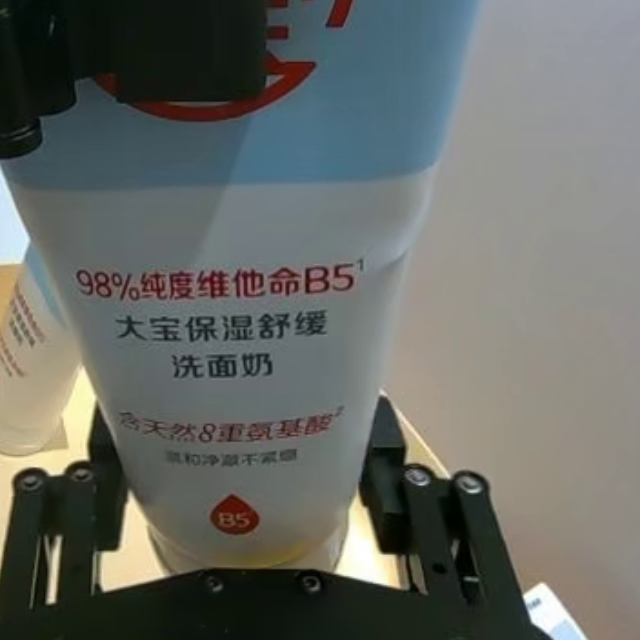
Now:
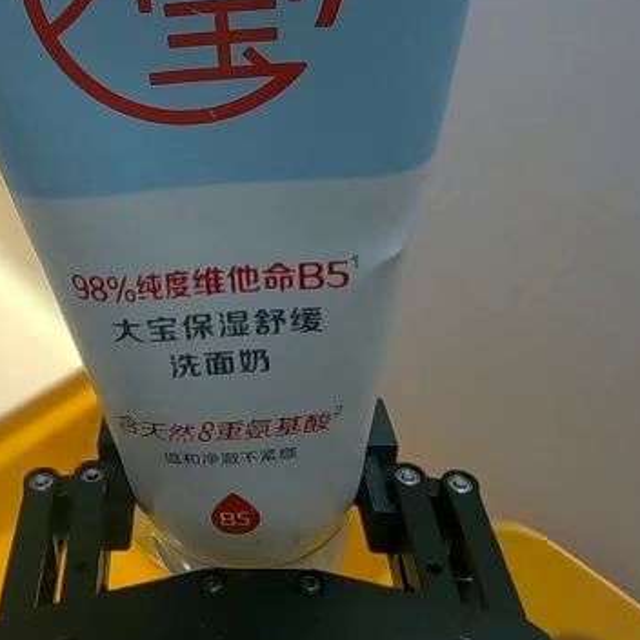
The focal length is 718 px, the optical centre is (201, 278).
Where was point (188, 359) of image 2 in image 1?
moved
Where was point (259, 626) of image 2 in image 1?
on the gripper
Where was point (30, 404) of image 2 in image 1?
hidden
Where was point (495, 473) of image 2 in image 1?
out of view
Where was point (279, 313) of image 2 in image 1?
moved
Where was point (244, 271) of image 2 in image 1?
moved
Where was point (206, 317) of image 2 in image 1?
moved
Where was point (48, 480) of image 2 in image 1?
on the gripper
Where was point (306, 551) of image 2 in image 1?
moved
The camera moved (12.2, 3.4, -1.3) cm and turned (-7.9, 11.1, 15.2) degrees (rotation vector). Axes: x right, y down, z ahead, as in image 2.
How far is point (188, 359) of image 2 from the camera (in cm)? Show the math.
In image 1: it moved, so can't triangulate
Depth ≈ 11.3 cm
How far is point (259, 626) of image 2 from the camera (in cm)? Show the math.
In image 1: it moves with the camera, so can't triangulate
Depth ≈ 11.1 cm
